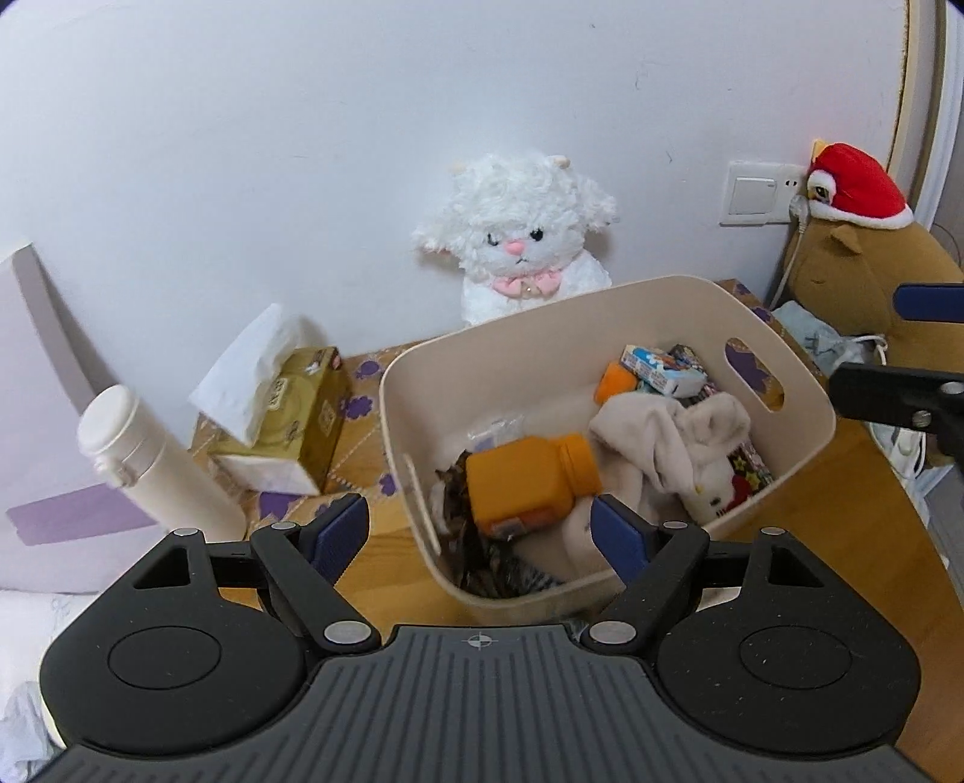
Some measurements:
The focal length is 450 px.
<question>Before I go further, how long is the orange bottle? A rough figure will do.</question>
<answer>roughly 0.08 m</answer>
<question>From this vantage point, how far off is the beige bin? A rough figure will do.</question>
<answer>roughly 0.37 m</answer>
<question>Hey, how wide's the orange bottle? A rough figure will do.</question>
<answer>roughly 0.06 m</answer>
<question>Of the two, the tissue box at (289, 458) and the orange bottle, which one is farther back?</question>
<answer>the tissue box</answer>
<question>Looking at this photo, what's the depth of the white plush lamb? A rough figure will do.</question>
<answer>roughly 0.32 m</answer>
